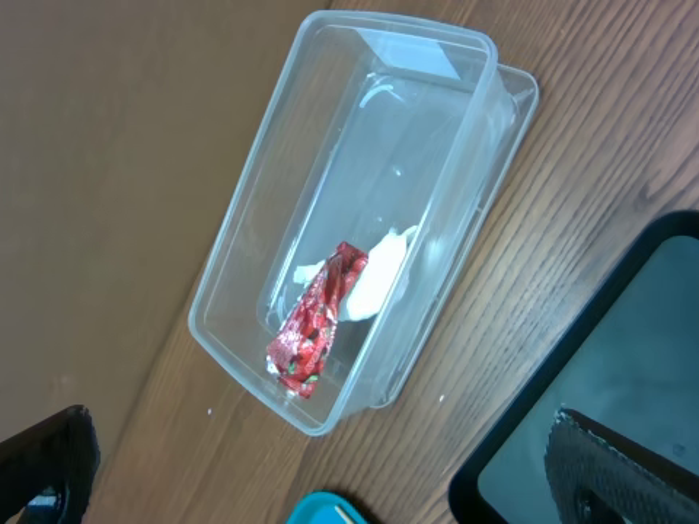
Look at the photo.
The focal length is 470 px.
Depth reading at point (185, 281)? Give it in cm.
59.2 centimeters

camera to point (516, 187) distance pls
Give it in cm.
39.8 centimeters

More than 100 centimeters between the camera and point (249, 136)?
no

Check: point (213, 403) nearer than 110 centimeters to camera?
yes

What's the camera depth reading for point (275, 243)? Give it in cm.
49.8 centimeters

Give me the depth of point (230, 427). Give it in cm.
54.1 centimeters

